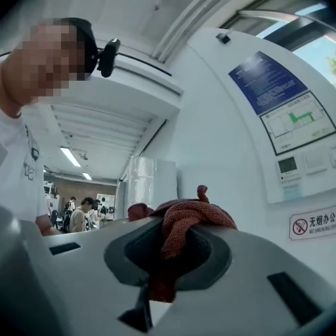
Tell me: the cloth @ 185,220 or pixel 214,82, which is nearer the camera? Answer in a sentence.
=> The cloth @ 185,220 and pixel 214,82 differ in depth, and the closer of them is the cloth @ 185,220.
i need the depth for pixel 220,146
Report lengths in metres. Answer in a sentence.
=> Along the camera's viewing axis, pixel 220,146 is 0.570 m out.
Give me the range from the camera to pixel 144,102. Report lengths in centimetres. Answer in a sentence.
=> The depth of pixel 144,102 is 96.1 cm.
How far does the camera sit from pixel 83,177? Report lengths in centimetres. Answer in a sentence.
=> Pixel 83,177 is at a depth of 446.9 cm.
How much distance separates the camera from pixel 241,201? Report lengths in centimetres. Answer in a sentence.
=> The estimated depth of pixel 241,201 from the camera is 41.6 cm.
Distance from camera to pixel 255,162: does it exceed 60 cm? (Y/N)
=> N.
